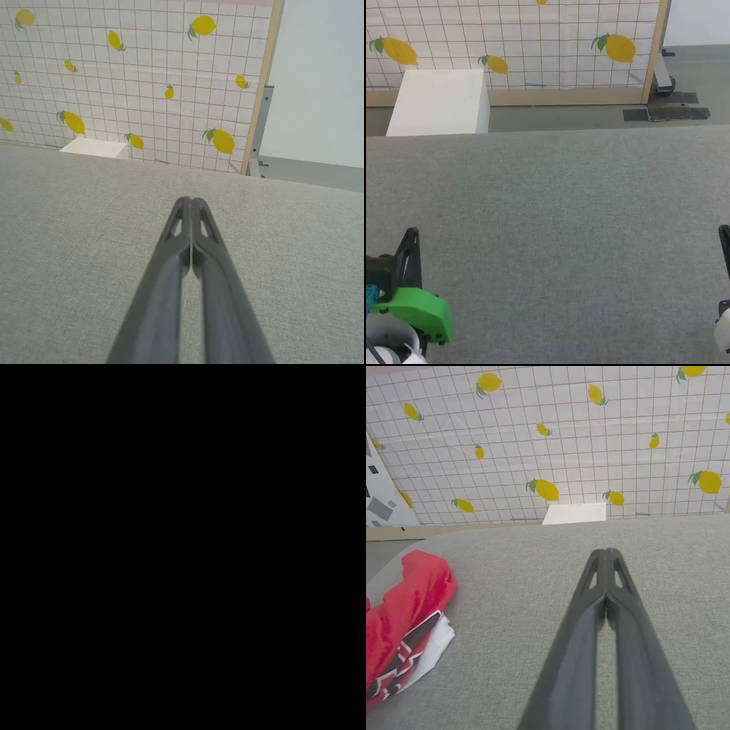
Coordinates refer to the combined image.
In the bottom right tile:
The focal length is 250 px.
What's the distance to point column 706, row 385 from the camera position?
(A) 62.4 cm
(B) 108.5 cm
A
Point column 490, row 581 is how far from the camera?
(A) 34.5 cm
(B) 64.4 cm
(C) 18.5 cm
A
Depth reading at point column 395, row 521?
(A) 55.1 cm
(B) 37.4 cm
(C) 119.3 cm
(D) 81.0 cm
C
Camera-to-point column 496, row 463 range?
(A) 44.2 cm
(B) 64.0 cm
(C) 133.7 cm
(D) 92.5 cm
D
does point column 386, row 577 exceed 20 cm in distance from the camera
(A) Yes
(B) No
A
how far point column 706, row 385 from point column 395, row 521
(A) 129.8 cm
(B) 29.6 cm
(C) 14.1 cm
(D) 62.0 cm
A
